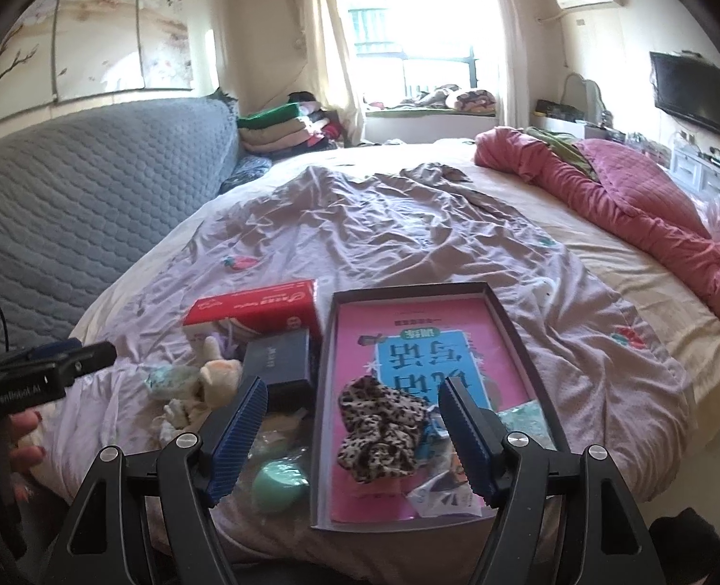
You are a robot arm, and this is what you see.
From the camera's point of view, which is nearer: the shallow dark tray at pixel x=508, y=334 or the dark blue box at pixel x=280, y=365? the dark blue box
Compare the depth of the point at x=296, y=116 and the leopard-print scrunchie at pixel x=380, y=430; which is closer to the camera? the leopard-print scrunchie at pixel x=380, y=430
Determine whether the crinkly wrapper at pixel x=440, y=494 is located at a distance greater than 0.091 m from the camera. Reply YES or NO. YES
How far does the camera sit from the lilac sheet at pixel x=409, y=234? about 0.622 m
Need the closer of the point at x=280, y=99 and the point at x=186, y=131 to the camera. the point at x=186, y=131
